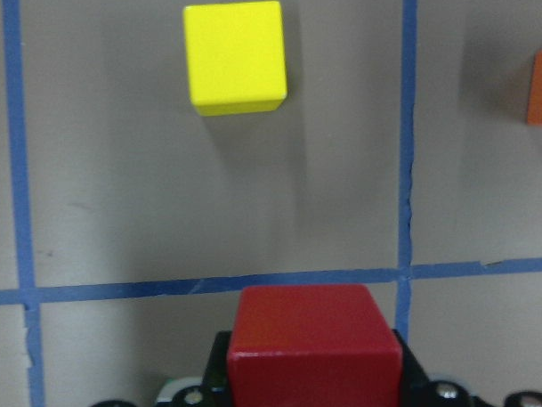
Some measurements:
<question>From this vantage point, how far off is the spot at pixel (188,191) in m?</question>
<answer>approximately 0.259 meters</answer>
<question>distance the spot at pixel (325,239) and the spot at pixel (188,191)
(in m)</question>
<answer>approximately 0.093 meters</answer>
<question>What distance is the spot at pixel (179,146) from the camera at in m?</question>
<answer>approximately 0.257 meters</answer>
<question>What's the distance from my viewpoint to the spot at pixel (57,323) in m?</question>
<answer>approximately 0.259 meters</answer>
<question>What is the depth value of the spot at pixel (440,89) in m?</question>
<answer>approximately 0.268 meters</answer>
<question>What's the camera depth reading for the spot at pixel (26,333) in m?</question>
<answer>approximately 0.258 meters</answer>
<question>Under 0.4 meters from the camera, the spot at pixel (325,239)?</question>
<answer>yes</answer>
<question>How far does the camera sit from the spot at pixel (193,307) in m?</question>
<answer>approximately 0.265 meters</answer>
